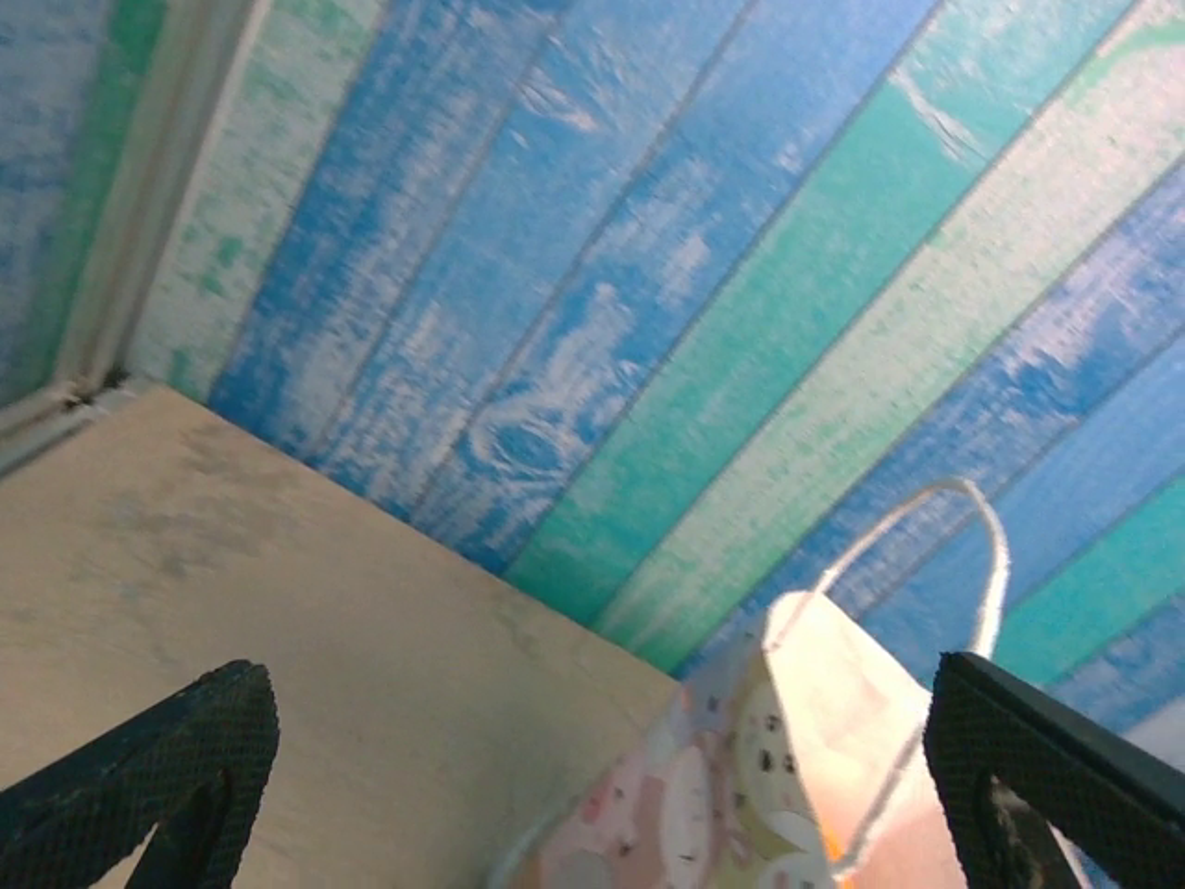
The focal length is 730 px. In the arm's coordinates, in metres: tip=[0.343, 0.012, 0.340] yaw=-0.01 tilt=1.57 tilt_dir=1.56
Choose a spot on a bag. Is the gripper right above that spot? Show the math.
Bag: pixel (823, 741)
Going straight down, the gripper lands: below the image
Offset right in the image ≈ 0.193 m
Offset up in the image ≈ 0.160 m
Image right, in the arm's axes = (cos(yaw), sin(yaw)) = (cos(-0.01), sin(-0.01)) = (1.000, -0.010)
Image up, in the arm's axes = (-sin(yaw), cos(yaw)) = (0.010, 1.000)
Move = offset right × image right + offset up × image up = 0.193 × (1.000, -0.010) + 0.160 × (0.010, 1.000) = (0.195, 0.158) m
New position = tip + move = (0.343, 0.012) + (0.195, 0.158) = (0.538, 0.170) m
Length of the move = √(0.195² + 0.158²) = 0.251 m
Lined up (within 0.02 m)? 0.251 ≥ 0.02, so no
